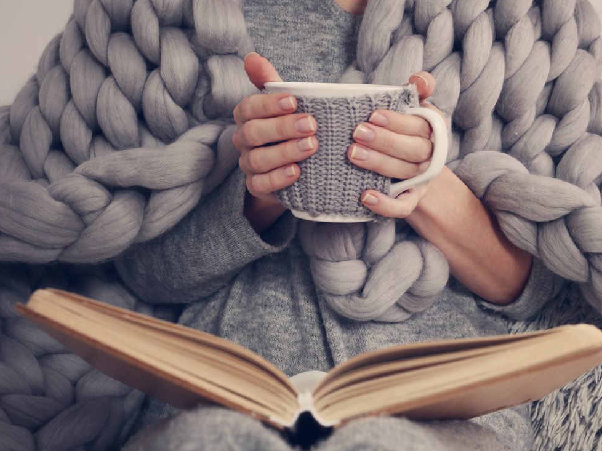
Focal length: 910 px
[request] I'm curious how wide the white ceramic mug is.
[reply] approximately 10.8 centimetres
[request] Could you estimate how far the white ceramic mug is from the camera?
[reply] approximately 55.5 centimetres
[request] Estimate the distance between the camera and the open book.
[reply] approximately 46.7 centimetres
